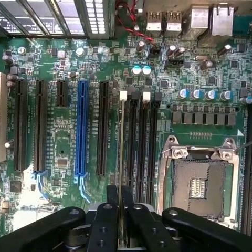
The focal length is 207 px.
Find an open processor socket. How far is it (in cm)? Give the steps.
Location: (197, 184)
Endpoints: (158, 180), (237, 183)
Apparent span = √((237 - 158)² + (183 - 180)²) = 79 px
Physical span ≈ 7.7 cm
Distance = focal length × physical span / apparent span = 207 × 7.7 / 79 = 20.2 cm
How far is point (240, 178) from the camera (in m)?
0.200
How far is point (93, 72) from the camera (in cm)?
20.4
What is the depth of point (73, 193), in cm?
20.8
